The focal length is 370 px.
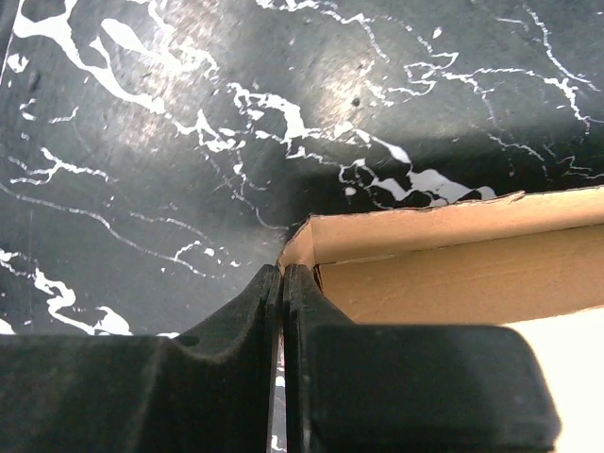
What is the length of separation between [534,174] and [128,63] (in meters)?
0.18

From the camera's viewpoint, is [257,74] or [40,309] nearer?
[257,74]

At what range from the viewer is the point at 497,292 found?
144 mm

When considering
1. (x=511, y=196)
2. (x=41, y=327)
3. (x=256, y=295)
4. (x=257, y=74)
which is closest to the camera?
(x=256, y=295)

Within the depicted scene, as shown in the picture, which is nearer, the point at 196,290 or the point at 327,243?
the point at 327,243

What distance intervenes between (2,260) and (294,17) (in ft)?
0.57

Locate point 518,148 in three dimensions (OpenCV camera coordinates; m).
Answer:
(0.097, -0.037, 0.166)

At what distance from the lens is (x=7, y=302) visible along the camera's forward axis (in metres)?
0.19

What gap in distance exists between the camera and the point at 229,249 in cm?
18.0

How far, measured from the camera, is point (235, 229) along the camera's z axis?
0.577 feet

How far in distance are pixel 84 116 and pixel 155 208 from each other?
4.6 cm

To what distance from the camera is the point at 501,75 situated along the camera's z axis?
15.2cm

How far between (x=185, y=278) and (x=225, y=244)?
0.03 m

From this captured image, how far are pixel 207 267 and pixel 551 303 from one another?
0.15 m

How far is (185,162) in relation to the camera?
0.529ft

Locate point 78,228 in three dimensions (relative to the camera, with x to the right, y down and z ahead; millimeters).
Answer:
(-104, -1, 172)

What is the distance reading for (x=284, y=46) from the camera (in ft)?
0.47

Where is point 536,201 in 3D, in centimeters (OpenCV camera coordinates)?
(10.5, -1.3, 16.6)

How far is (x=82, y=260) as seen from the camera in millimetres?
178

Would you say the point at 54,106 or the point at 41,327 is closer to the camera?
the point at 54,106

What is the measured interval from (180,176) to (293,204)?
2.02 inches

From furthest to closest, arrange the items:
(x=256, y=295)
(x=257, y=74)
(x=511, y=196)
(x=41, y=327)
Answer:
1. (x=41, y=327)
2. (x=511, y=196)
3. (x=257, y=74)
4. (x=256, y=295)

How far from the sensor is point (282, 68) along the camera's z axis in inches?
5.80
